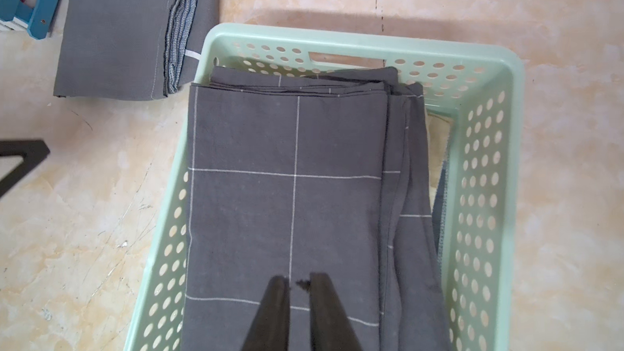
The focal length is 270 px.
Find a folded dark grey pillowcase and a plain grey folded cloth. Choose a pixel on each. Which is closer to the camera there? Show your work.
Folded dark grey pillowcase: pixel (283, 158), depth ~ 22.3 cm
Plain grey folded cloth: pixel (119, 14), depth ~ 34.6 cm
Compare the depths: 22.3 < 34.6
Closer to the camera: folded dark grey pillowcase
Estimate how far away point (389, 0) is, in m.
0.305
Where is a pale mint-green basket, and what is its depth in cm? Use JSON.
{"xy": [489, 116], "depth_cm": 21.2}
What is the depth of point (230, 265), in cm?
21.5
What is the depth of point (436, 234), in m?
0.248
